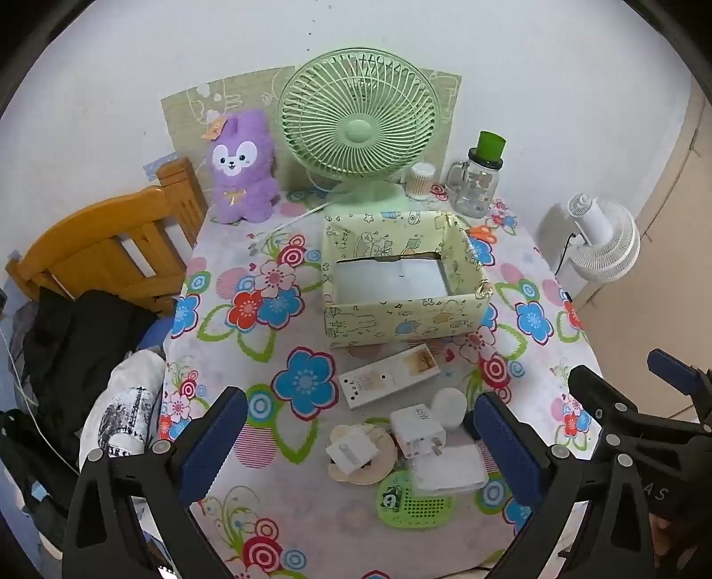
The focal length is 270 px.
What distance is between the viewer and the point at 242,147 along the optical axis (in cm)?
39.5

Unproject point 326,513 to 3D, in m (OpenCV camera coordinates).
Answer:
(-0.036, 0.230, 0.247)

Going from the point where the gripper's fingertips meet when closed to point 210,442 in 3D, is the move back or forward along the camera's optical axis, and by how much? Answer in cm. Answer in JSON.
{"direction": "back", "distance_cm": 5.5}

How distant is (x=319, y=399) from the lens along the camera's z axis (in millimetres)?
323

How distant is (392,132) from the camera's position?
0.289m

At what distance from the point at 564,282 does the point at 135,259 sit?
183.7 cm

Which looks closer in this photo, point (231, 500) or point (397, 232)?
point (231, 500)

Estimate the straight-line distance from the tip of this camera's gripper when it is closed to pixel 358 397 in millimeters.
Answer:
191

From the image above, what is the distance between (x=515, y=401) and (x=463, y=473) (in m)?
0.142

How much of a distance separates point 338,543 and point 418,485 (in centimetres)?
12.1

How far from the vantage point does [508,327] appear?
38.5 cm

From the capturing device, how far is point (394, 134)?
29.1cm

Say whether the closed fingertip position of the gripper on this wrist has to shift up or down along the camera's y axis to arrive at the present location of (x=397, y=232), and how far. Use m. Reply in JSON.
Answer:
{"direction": "up", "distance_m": 0.150}

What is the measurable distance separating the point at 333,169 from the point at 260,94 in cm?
24.6

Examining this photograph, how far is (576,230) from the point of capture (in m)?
0.602

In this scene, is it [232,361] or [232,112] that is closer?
[232,361]

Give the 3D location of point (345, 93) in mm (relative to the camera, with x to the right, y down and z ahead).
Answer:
(-15, -253, 244)

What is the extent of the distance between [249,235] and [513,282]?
19.65 inches

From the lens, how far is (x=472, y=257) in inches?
13.08

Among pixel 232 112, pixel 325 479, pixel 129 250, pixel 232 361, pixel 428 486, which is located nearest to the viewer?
pixel 428 486

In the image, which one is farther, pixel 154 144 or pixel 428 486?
pixel 154 144

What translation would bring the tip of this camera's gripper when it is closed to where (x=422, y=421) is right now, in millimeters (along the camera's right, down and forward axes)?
(69, 85, 144)

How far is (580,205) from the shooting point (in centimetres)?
54.1

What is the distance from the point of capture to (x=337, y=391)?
0.330m

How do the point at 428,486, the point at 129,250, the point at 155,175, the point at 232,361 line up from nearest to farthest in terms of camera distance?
the point at 428,486
the point at 232,361
the point at 155,175
the point at 129,250

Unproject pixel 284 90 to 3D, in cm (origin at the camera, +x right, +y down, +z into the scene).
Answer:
(-9.3, -27.7, 25.1)

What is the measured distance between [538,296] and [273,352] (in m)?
0.458
